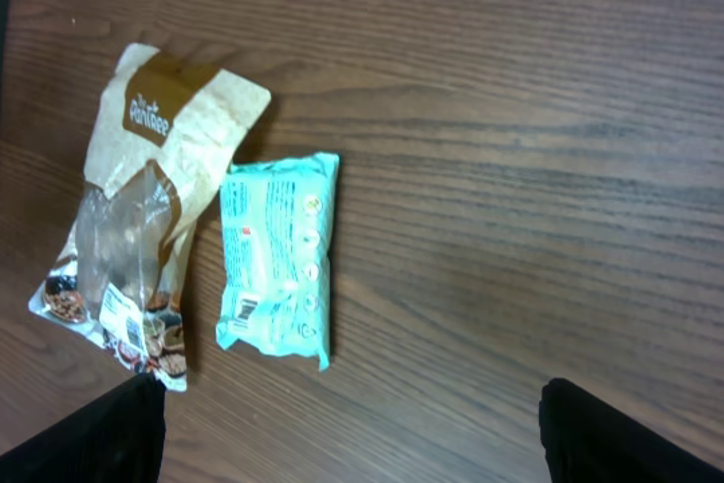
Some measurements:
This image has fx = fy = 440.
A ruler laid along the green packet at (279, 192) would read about 0.122 metres.
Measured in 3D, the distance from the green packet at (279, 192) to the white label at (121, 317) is 0.147 metres.
